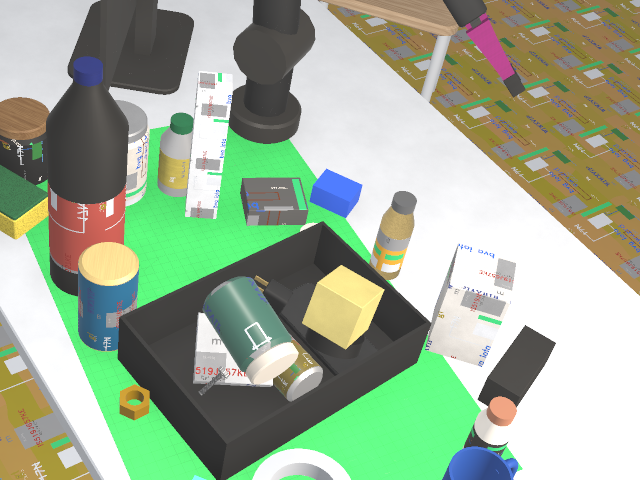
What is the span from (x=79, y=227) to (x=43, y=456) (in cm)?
102.4

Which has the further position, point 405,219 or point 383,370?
point 405,219

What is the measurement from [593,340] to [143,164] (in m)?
0.629

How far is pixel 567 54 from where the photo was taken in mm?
3436

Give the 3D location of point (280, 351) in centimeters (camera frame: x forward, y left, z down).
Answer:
(108.3, 4.2, 11.9)

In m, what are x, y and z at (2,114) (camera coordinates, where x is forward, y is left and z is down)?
(1.299, 0.405, -0.160)

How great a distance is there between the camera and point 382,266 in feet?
4.342

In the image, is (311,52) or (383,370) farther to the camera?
(311,52)

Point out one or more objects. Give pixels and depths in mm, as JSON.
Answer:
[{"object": "plug", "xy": [275, 294], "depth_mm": 1182}, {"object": "box", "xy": [208, 144], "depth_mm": 1275}]

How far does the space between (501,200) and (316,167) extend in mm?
277

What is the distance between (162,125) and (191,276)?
0.302 meters

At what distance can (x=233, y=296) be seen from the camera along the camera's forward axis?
110.3 cm

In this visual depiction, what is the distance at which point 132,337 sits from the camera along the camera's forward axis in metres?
1.118

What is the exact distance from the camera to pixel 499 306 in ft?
3.885

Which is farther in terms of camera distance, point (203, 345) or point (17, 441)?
point (17, 441)

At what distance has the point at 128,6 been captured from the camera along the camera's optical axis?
1454mm

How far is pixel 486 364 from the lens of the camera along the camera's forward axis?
1.266 metres

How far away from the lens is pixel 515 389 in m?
1.185
